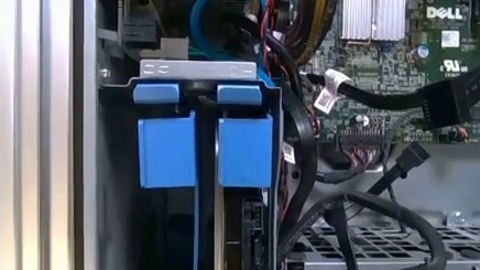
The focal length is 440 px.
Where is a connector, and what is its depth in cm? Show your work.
Pixel: (446, 101)
Endpoints: (422, 107), (468, 99)
Size in the image = √((468 − 422)² + (107 − 99)²) = 47 px
Physical size ≈ 1.4 cm
Distance = focal length × physical size ÷ size in the image = 440 × 1.4 ÷ 47 = 13.1 cm
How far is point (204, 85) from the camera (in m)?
0.166
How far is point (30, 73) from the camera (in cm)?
31.0
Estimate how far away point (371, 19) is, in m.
0.295
